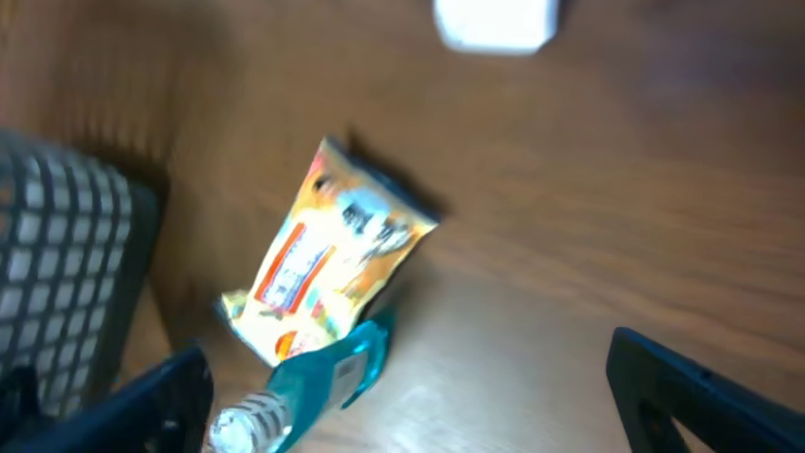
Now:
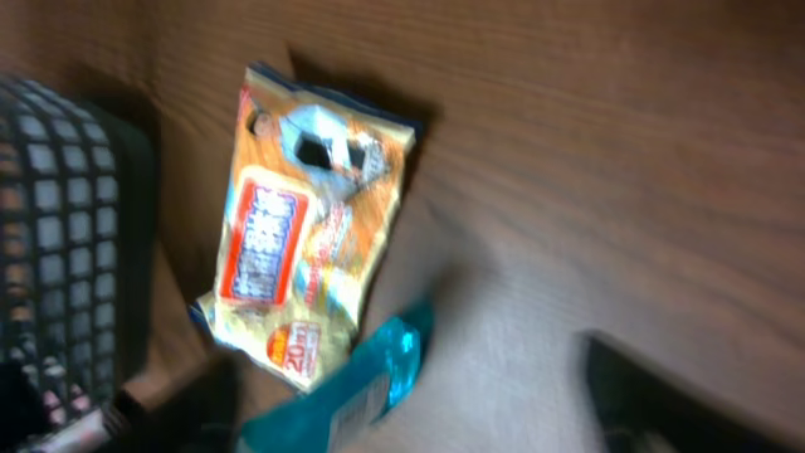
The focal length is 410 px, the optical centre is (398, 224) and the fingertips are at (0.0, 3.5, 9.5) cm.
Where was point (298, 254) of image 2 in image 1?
[315, 282]
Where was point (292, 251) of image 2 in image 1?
[311, 278]
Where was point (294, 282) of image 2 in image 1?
[307, 300]
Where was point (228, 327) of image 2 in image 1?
[249, 324]
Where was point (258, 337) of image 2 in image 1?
[270, 337]
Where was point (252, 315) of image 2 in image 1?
[272, 317]
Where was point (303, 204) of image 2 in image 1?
[333, 248]
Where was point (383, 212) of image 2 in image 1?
[387, 269]
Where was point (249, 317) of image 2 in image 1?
[269, 319]
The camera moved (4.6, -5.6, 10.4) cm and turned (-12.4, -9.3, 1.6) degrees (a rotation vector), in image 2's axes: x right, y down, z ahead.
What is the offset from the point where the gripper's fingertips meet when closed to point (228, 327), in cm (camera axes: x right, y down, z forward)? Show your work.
Same point in image 1: (249, 324)
Lens distortion: small
With the camera's turn undone = (249, 324) rotated by (12.4, 9.3, -1.6) degrees = (325, 234)
Parallax in x = 325 - 228 = 97 px
Pixels from centre = 325 - 398 = -73 px
Depth = (focal length · move right - pixels from centre · move ahead) / parallax = (410 · 4.6 - (-73) · 10.4) / 97 = (1886 - (-759.2)) / 97 = 2645.2 / 97 = 27.3 cm
Right of the camera = (x - centre x) · depth / focal length = (228 - 398) · 27.3 / 410 = -11.3 cm
Down from the camera = (y - centre y) · depth / focal length = (327 - 224) · 27.3 / 410 = 6.9 cm
From the fingertips = (right, down, depth) - fingertips = (-11.3, 6.9, 27.3) - (0.0, 3.5, 9.5) = (-11.3, 3.4, 17.8) cm
Between the fingers? no
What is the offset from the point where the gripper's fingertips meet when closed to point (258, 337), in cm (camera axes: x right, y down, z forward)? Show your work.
Same point in image 1: (270, 337)
Lens distortion: small
With the camera's turn undone = (270, 337) rotated by (12.4, 9.3, -1.6) degrees = (345, 245)
Parallax in y = 245 - 337 = -92 px
Pixels from centre = 245 - 224 = 21 px
Depth = (focal length · move down - pixels from centre · move ahead) / parallax = (410 · (-5.6) - 21 · 10.4) / (-92) = (-2296 - 218.4) / (-92) = -2514.4 / (-92) = 27.3 cm
Right of the camera = (x - centre x) · depth / focal length = (258 - 398) · 27.3 / 410 = -9.3 cm
Down from the camera = (y - centre y) · depth / focal length = (337 - 224) · 27.3 / 410 = 7.5 cm
From the fingertips = (right, down, depth) - fingertips = (-9.3, 7.5, 27.3) - (0.0, 3.5, 9.5) = (-9.3, 4.0, 17.8) cm
Between the fingers? no
